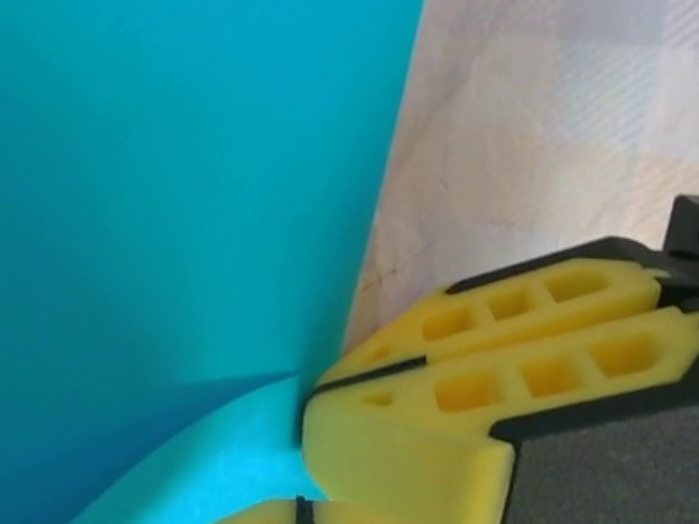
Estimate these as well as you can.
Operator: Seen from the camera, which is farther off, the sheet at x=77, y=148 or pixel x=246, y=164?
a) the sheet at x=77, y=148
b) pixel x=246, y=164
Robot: b
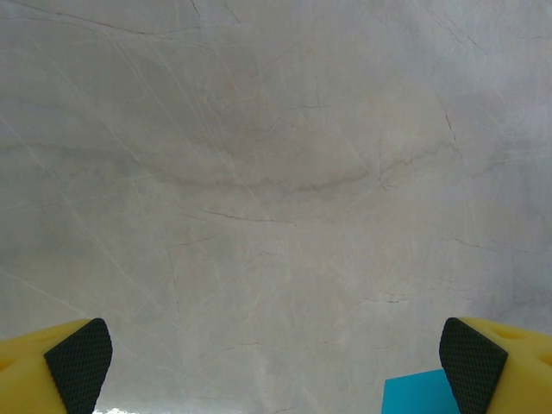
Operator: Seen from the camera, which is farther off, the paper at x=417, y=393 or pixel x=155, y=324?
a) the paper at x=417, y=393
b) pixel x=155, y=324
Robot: a
